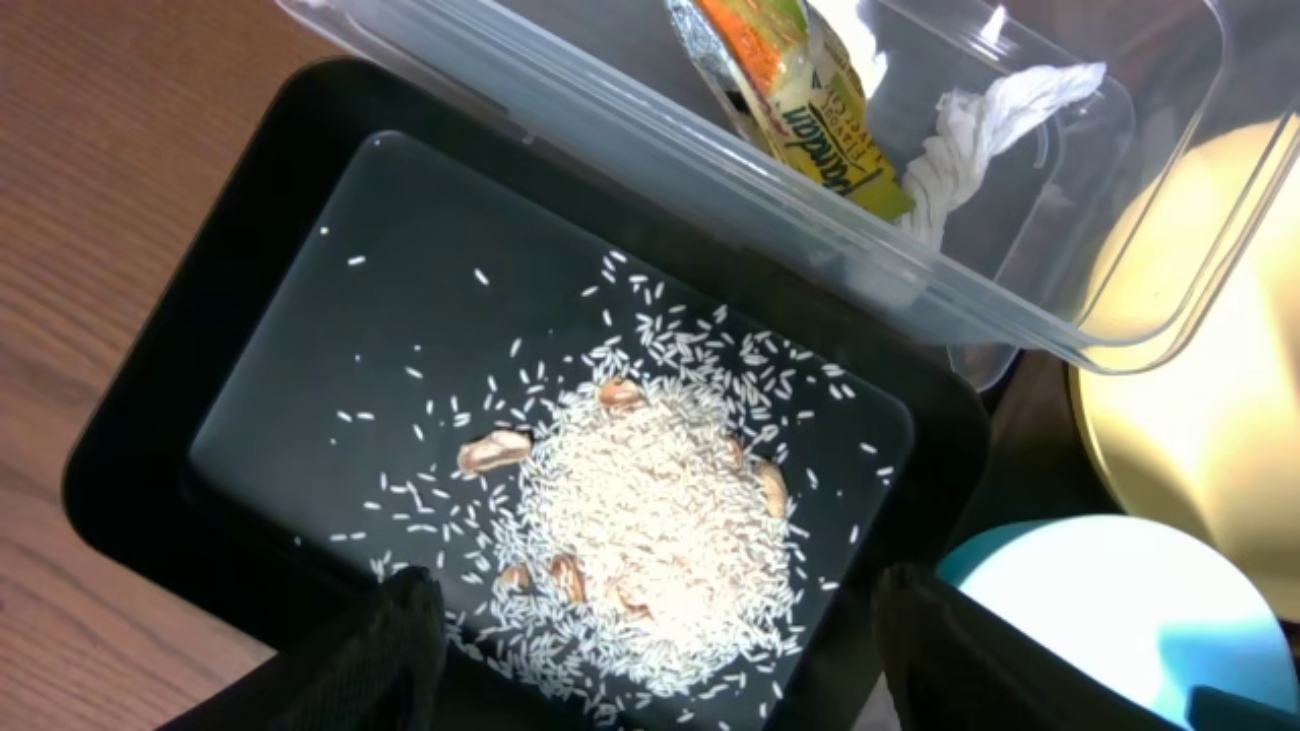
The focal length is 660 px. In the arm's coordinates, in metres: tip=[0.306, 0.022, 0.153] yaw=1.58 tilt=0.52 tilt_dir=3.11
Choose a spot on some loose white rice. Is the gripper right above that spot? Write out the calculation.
Loose white rice: at (651, 510)
Where the gripper would land: (641, 483)
Gap right in the picture ≈ 0.004 m
Gap up in the picture ≈ -0.010 m
Picture right, in the arm's axes = (cos(yaw), sin(yaw)) = (cos(1.58), sin(1.58)) = (-0.009, 1.000)
Picture up, in the arm's axes = (-sin(yaw), cos(yaw)) = (-1.000, -0.009)
Move = gap right · picture right + gap up · picture up = 0.004 · (-0.009, 1.000) + (-0.010) · (-1.000, -0.009) = (0.010, 0.004) m
Goal = tip + move = (0.306, 0.022) + (0.010, 0.004) = (0.316, 0.026) m
Length of the move = √(0.010² + 0.004²) = 0.011 m
Lined up (within 0.02 m)? 0.011 < 0.02, so yes
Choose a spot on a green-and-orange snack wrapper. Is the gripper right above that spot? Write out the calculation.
Green-and-orange snack wrapper: at (813, 102)
Where the gripper would land: (641, 483)
Gap right in the picture ≈ 0.059 m
Gap up in the picture ≈ 0.139 m
Picture right, in the arm's axes = (cos(yaw), sin(yaw)) = (cos(1.58), sin(1.58)) = (-0.009, 1.000)
Picture up, in the arm's axes = (-sin(yaw), cos(yaw)) = (-1.000, -0.009)
Move = gap right · picture right + gap up · picture up = 0.059 · (-0.009, 1.000) + 0.139 · (-1.000, -0.009) = (-0.140, 0.058) m
Goal = tip + move = (0.306, 0.022) + (-0.140, 0.058) = (0.166, 0.080) m
Length of the move = √((-0.140)² + 0.058²) = 0.152 m
Lined up (within 0.02 m)? 0.152 ≥ 0.02, so no
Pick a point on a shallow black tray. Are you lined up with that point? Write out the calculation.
Shallow black tray: at (267, 386)
Where the gripper would land: (641, 483)
Gap right in the picture ≈ -0.148 m
Gap up in the picture ≈ 0.034 m
Picture right, in the arm's axes = (cos(yaw), sin(yaw)) = (cos(1.58), sin(1.58)) = (-0.009, 1.000)
Picture up, in the arm's axes = (-sin(yaw), cos(yaw)) = (-1.000, -0.009)
Move = gap right · picture right + gap up · picture up = -0.148 · (-0.009, 1.000) + 0.034 · (-1.000, -0.009) = (-0.033, -0.148) m
Goal = tip + move = (0.306, 0.022) + (-0.033, -0.148) = (0.273, -0.126) m
Length of the move = √((-0.033)² + (-0.148)²) = 0.152 m
Lined up (within 0.02 m)? 0.152 ≥ 0.02, so no
